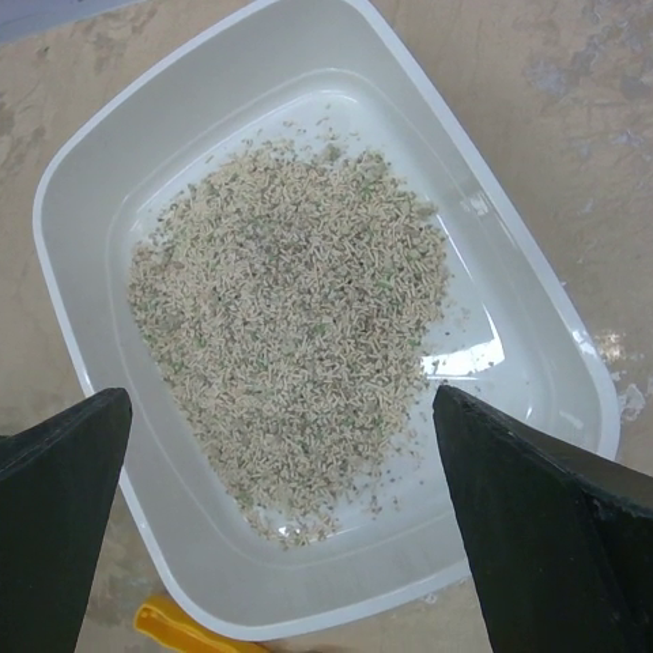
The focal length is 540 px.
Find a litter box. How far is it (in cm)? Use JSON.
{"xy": [287, 67], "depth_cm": 38.1}
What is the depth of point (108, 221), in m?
0.425
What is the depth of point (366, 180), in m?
0.377
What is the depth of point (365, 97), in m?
0.380
